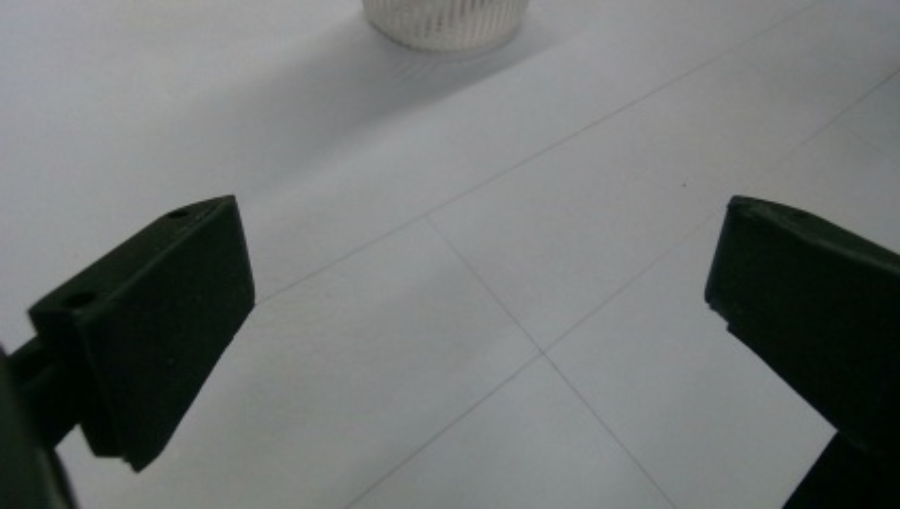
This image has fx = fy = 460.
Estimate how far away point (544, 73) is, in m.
0.323
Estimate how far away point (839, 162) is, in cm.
31.4
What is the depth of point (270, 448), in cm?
17.8
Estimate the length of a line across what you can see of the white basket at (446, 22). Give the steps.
True span ≈ 10.3 cm
Edge pixels: (374, 26), (518, 26)
Span in pixels = 518 − 374 = 144 px
